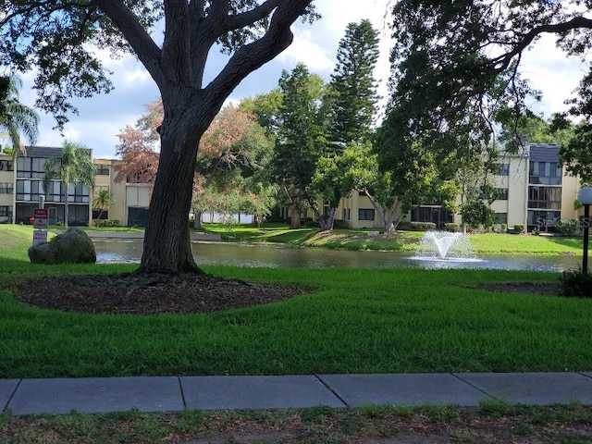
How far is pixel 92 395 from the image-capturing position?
16.0ft

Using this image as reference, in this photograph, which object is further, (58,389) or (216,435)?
(58,389)

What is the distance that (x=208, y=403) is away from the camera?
473 cm

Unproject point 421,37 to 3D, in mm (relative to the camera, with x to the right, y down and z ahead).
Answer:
(3082, -4537, 14297)

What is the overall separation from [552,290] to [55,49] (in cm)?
1392

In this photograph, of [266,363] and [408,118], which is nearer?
[266,363]

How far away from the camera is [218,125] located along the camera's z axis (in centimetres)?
4538

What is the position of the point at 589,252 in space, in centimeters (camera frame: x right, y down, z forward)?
(2166, 222, 4288)

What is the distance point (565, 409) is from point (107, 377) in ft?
13.1

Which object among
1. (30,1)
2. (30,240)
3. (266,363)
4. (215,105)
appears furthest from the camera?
(30,240)

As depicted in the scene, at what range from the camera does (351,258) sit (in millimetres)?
31328

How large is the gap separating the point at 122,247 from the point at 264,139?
18575mm

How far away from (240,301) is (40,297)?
330 centimetres

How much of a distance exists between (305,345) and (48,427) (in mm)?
3064

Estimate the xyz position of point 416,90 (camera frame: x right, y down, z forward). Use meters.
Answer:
(3.01, -3.29, 14.50)

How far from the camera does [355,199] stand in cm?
5744

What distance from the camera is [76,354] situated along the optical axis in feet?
19.4

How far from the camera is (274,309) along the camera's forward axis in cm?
844

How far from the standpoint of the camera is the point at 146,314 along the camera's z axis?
8.50 meters

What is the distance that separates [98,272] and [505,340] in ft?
31.2

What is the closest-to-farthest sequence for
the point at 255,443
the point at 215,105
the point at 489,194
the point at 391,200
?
the point at 255,443, the point at 215,105, the point at 489,194, the point at 391,200

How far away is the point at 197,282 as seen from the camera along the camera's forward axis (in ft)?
35.2

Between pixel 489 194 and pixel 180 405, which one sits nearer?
pixel 180 405
